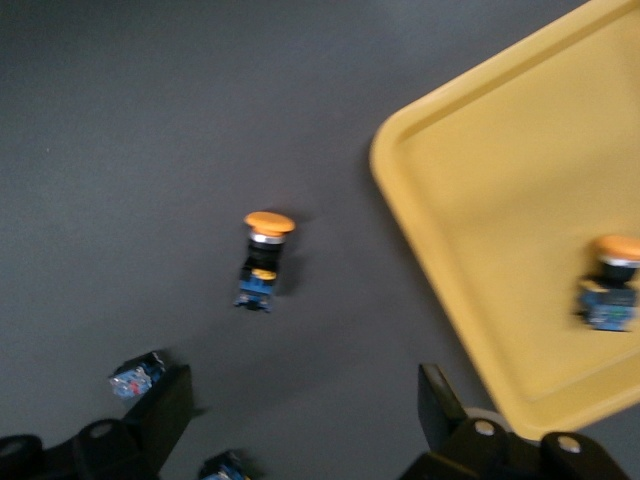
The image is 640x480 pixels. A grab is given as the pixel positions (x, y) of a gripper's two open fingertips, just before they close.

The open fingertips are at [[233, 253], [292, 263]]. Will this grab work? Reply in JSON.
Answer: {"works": true}

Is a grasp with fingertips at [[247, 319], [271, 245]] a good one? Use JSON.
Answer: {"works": false, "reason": "finger_hits_object"}

